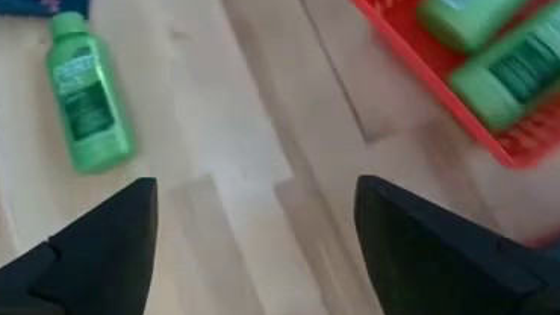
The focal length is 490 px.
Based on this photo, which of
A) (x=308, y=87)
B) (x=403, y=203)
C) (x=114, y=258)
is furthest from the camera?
(x=308, y=87)

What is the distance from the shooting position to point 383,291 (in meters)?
0.098

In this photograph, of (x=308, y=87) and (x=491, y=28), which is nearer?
(x=491, y=28)

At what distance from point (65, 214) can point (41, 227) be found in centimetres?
1.8

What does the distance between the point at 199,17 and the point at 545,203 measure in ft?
0.708

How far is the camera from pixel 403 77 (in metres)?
0.282

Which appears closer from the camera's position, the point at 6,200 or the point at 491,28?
the point at 491,28

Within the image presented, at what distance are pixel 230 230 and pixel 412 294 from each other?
20.1cm

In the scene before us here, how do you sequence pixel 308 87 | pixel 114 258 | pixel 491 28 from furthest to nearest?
pixel 308 87 → pixel 491 28 → pixel 114 258

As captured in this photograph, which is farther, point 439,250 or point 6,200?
point 6,200

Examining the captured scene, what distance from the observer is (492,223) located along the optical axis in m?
0.272

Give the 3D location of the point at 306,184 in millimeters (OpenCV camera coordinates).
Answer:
(14, 14, 281)

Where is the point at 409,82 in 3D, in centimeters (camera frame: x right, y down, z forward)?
(7.1, -4.2, 28.2)

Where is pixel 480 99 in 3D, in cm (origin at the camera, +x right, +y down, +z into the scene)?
(9.6, -2.9, 25.1)

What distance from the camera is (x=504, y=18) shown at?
260mm

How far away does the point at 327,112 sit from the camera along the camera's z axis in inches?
11.18

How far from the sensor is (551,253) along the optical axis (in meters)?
0.201

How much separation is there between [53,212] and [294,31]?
0.601 feet

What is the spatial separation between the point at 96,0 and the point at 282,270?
0.669ft

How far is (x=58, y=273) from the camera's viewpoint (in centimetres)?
6.2

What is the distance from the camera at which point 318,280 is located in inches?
10.85

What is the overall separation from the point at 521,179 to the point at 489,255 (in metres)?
0.221

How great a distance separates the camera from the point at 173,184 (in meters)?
0.287
